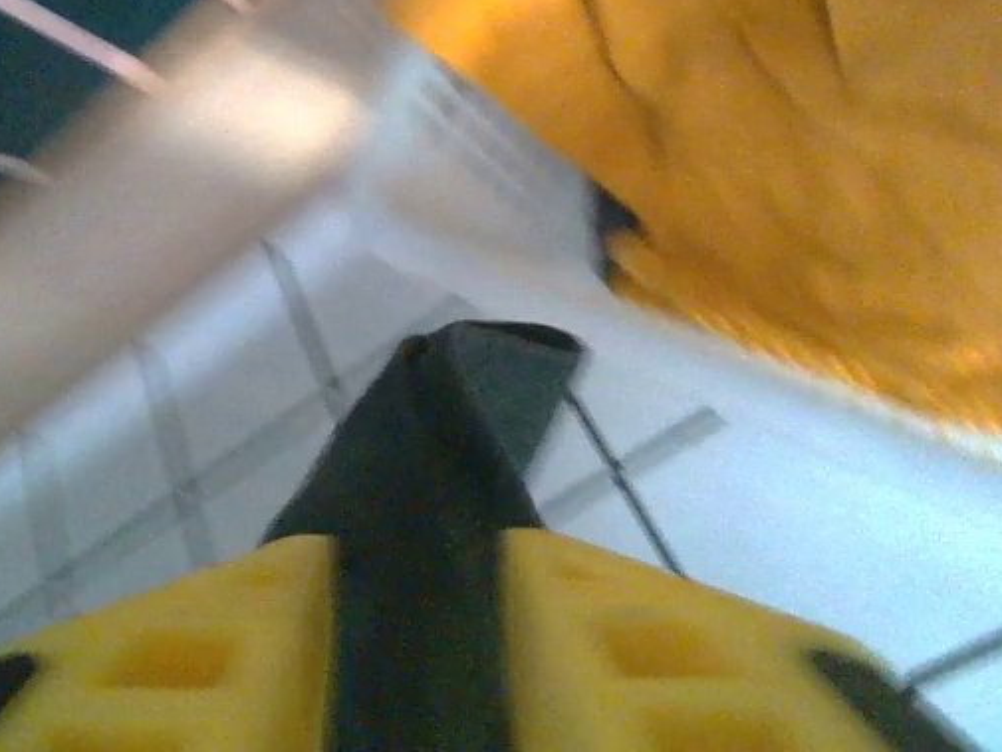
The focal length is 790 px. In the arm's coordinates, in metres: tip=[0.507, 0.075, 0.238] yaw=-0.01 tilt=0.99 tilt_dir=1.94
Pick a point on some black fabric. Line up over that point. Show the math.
Black fabric: pixel (417, 489)
Spot straight below the gripper: (419, 573)
Gap right in the picture ≈ -0.001 m
Gap up in the picture ≈ 0.011 m
Picture right, in the arm's axes = (cos(yaw), sin(yaw)) = (cos(-0.01), sin(-0.01)) = (1.000, -0.010)
Picture up, in the arm's axes = (-sin(yaw), cos(yaw)) = (0.010, 1.000)
Move = gap right * picture right + gap up * picture up = -0.001 * (1.000, -0.010) + 0.011 * (0.010, 1.000) = (-0.001, 0.011) m
Target = tip + move = (0.507, 0.075) + (-0.001, 0.011) = (0.506, 0.086) m
Length of the move = sqrt((-0.001)^2 + 0.011^2) = 0.011 m
Lined up already (within 0.02 m)? 0.011 < 0.02, so yes
